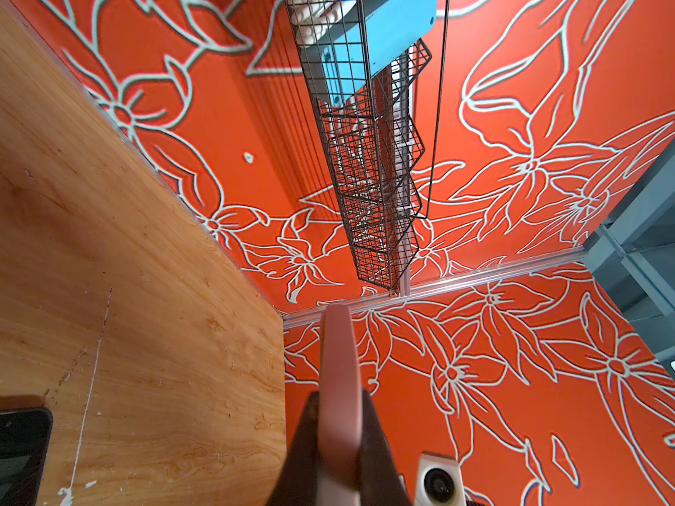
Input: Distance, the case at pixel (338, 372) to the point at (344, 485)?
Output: 22 mm or so.
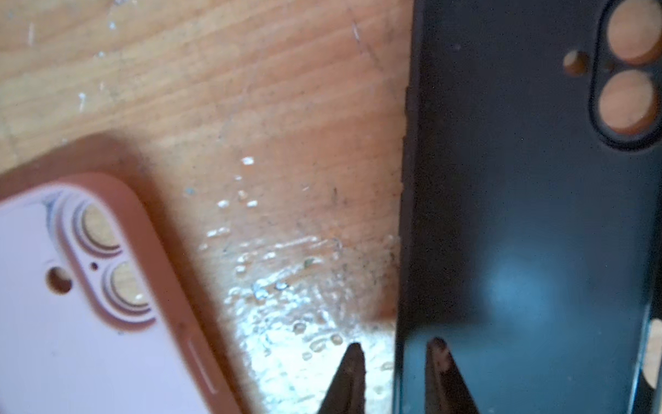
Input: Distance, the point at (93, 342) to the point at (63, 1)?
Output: 89 mm or so.
